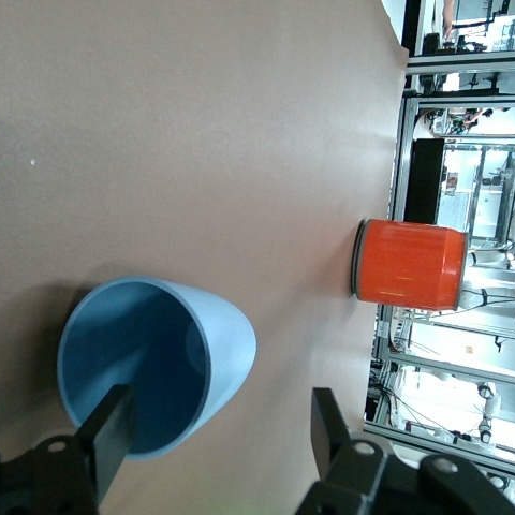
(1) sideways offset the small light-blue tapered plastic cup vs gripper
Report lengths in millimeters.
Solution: left 35 mm
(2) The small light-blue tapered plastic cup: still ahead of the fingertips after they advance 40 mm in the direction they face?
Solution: yes
